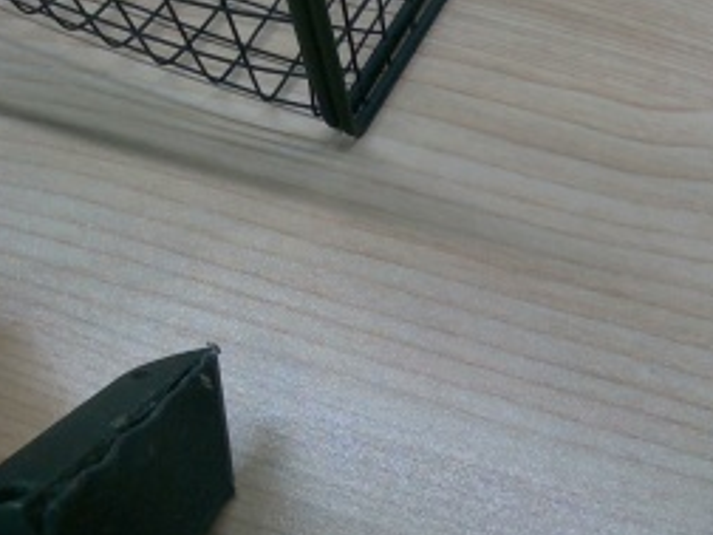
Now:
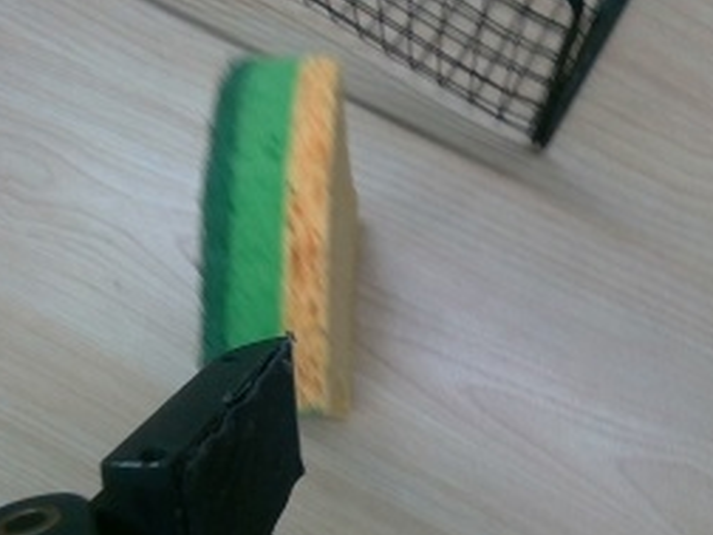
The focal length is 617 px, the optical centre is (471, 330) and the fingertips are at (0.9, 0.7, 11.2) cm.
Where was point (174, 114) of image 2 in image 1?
out of view
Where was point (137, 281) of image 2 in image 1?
out of view
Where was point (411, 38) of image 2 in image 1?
[127, 11]
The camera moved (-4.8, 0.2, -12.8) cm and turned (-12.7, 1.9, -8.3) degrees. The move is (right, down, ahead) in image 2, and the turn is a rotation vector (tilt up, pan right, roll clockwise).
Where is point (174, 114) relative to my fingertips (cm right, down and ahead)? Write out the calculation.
In image 1: out of view, so can't triangulate
Depth ≈ 23.5 cm
Right of the camera = (x - centre x) × depth / focal length = (174 - 471) × 23.5 / 617 = -11.3 cm
Down from the camera = (y - centre y) × depth / focal length = (114 - 330) × 23.5 / 617 = -8.2 cm
Offset = (right, down, depth) - fingertips = (-11.3, -8.2, 23.5) - (0.9, 0.7, 11.2) = (-12.2, -8.9, 12.3) cm
Between the fingers? no
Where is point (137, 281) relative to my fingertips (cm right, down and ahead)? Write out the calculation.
In image 1: out of view, so can't triangulate
Depth ≈ 21.8 cm
Right of the camera = (x - centre x) × depth / focal length = (137 - 471) × 21.8 / 617 = -11.8 cm
Down from the camera = (y - centre y) × depth / focal length = (281 - 330) × 21.8 / 617 = -1.7 cm
Offset = (right, down, depth) - fingertips = (-11.8, -1.7, 21.8) - (0.9, 0.7, 11.2) = (-12.7, -2.4, 10.6) cm
Between the fingers? no
